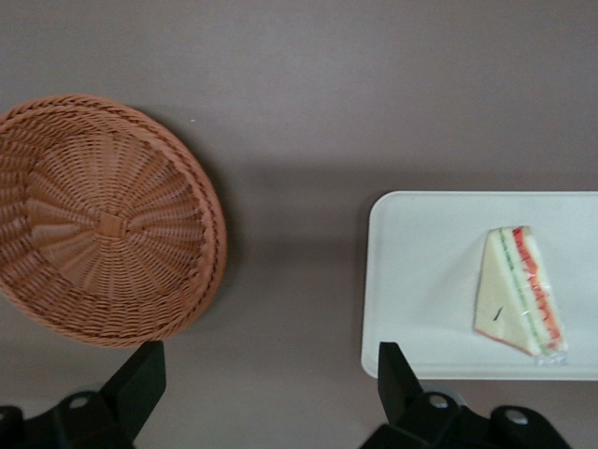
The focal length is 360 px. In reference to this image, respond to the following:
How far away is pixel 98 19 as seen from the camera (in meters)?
0.385

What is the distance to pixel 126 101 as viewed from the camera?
40.8 centimetres

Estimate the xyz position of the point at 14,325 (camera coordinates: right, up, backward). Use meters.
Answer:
(-0.399, -0.134, -0.501)

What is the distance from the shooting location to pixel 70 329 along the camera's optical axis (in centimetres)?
44.4

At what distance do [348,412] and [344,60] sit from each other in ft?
1.568

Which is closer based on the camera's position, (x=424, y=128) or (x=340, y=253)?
(x=424, y=128)

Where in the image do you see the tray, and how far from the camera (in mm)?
[411,282], 468 mm

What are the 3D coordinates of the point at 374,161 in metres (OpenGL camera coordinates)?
(0.085, 0.080, -0.424)

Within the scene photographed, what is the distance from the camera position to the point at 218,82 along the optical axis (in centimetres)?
40.1

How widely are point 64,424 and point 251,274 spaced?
0.375 meters

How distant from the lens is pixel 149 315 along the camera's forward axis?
0.457 m

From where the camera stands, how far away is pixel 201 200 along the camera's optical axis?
378 millimetres

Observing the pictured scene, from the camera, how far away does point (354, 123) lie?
1.349 ft

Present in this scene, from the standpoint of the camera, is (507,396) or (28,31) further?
(507,396)

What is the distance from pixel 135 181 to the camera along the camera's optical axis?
1.383ft

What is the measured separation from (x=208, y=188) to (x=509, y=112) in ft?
1.125

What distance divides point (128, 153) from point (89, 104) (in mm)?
69
